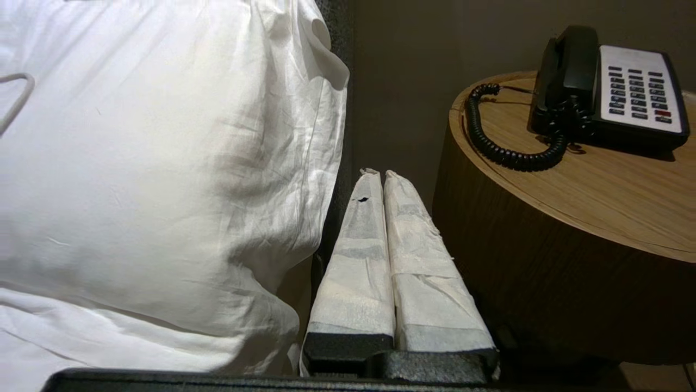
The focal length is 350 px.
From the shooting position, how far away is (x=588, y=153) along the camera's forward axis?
1.322 ft

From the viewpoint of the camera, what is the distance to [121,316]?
0.25 m

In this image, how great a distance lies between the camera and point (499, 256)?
388 mm

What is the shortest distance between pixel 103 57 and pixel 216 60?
10.2 centimetres

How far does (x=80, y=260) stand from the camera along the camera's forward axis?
0.24 metres

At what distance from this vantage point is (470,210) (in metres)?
0.41

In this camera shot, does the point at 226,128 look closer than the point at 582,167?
Yes

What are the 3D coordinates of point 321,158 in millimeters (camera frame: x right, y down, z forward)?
(-33, -47, 401)

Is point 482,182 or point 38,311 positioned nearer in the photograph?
point 38,311

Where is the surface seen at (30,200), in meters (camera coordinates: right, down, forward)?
(-0.228, 0.000, 0.251)

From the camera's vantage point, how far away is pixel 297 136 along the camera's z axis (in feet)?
1.28

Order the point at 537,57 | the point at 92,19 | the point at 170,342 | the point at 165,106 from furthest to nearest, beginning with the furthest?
1. the point at 537,57
2. the point at 92,19
3. the point at 165,106
4. the point at 170,342

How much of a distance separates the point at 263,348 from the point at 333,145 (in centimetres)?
22.1

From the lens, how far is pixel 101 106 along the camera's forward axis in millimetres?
292

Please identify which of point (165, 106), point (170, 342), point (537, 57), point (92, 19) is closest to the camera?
point (170, 342)

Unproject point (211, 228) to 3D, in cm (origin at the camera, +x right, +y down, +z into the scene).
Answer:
(-10.2, 2.0, 25.9)

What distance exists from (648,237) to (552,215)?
7.5 centimetres

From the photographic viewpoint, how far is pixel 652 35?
61.1 cm

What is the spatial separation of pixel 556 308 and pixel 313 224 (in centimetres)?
26.5

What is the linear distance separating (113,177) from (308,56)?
0.754 ft

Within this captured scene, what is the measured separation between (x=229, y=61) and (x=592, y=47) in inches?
17.08

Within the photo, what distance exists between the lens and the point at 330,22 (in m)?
0.42

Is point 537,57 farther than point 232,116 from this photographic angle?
Yes
